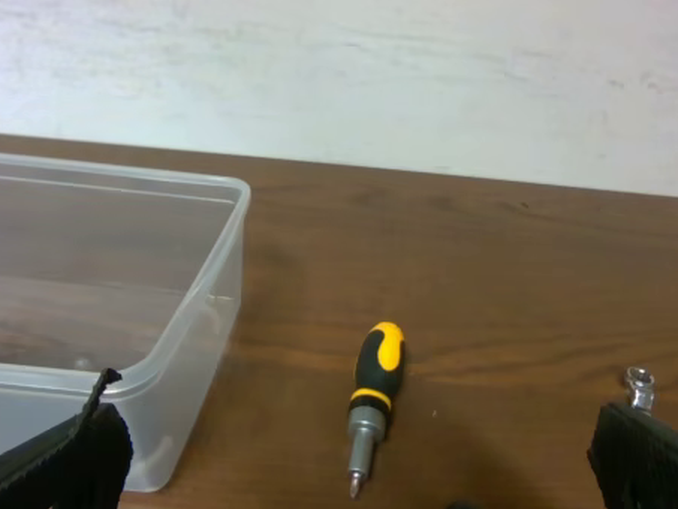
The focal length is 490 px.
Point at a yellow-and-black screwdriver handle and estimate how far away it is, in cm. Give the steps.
Position in the image: (379, 370)
Opposite edges: (356, 362), (401, 372)
Span in pixels = sqrt((401 - 356)^2 + (372 - 362)^2) = 46 px
Physical span ≈ 2.9 cm
Depth = focal length * physical span / span in pixels = 490 * 2.9 / 46 = 30.9 cm
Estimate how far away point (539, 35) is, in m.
0.506
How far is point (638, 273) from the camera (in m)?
0.467
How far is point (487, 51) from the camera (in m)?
0.513
